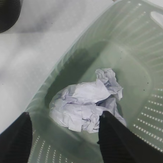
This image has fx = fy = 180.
Which way, and how far, should the hand shift sideways to be centered on the basket at x=152, y=87? Answer in cm. Just the number. Positive means right. 13.7
Tell me whether the jaws would still fall short of the basket at x=152, y=87 once pushed 30 cm along their axis. no
